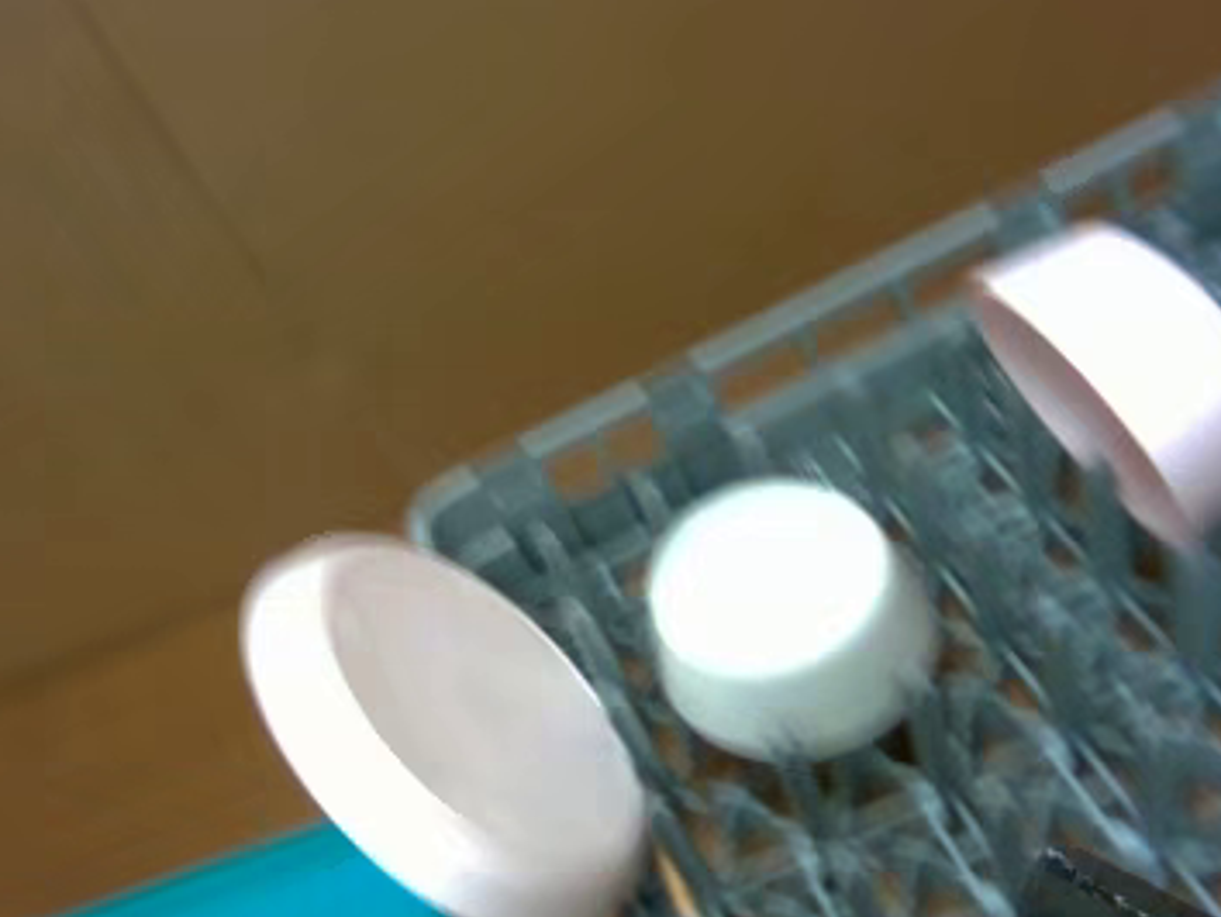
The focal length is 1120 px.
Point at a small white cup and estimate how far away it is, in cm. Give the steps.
Pixel: (788, 608)
Endpoints: (653, 618), (932, 618)
Span in the image = 932 - 653 = 279 px
Physical span ~ 11.1 cm
Distance from the camera = focal length * physical span / span in the image = 1120 * 11.1 / 279 = 44.6 cm
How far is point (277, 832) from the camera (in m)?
0.603
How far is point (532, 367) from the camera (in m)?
0.693
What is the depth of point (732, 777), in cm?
49.1
